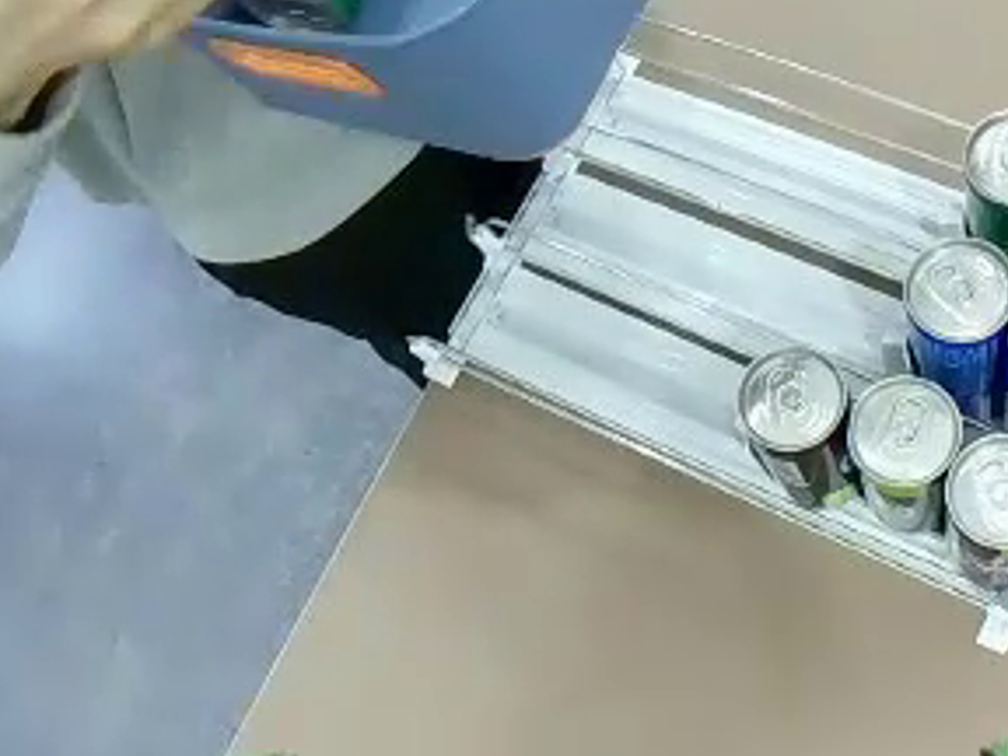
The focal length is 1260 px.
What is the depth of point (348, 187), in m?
0.78
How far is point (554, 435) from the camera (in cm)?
73.2
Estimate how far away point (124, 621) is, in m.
1.77
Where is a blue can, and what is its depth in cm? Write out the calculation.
Pixel: (964, 285)
Edges: (911, 322), (1005, 334)
Size in the image = sqrt((1005 - 911)^2 + (334 - 322)^2) = 95 px
True size ≈ 4.2 cm
Distance from the camera = focal length * true size / size in the image = 1260 * 4.2 / 95 = 55.7 cm
